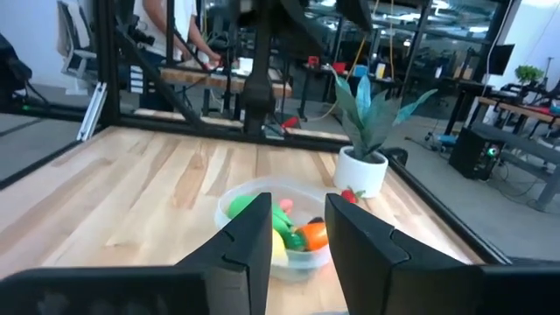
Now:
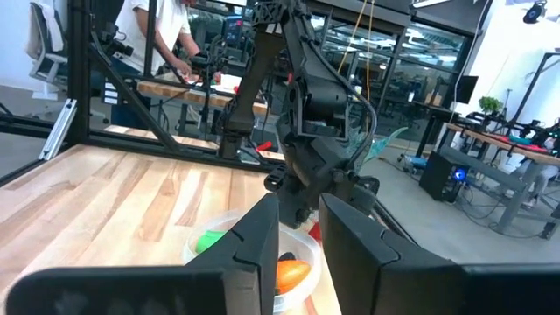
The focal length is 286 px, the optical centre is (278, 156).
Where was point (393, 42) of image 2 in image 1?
[418, 15]
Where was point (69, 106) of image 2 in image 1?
[100, 89]
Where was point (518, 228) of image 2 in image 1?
[559, 205]
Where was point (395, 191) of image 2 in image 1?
[423, 169]
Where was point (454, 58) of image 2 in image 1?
[486, 28]
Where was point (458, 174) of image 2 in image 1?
[491, 150]
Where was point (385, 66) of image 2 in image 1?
[409, 43]
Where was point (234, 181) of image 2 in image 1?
[260, 155]
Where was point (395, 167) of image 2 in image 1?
[422, 146]
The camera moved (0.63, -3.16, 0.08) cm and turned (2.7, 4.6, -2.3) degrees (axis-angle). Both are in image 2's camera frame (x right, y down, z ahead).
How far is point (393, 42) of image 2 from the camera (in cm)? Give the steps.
In image 1: (418, 15)
Lens distortion: small
Without the rotation = (418, 15) rotated by (-2.7, -4.6, 2.3) degrees = (393, 41)
Parallax in y = 41 - 42 = -1 px, too small to triangulate
Depth by eye ≈ 422.4 cm
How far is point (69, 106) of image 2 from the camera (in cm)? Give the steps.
In image 1: (100, 89)
Lens distortion: small
Without the rotation = (100, 89) rotated by (-2.7, -4.6, 2.3) degrees = (71, 92)
Parallax in y = 92 - 106 = -14 px
Pixels from centre = 92 - 156 = -64 px
Depth = (focal length · move down - pixels from centre · move ahead) / parallax = (286 · (-3.16) - (-64) · 0.08) / (-14) = (-903.76 - (-5.12)) / (-14) = -898.64 / (-14) = 64.2 cm
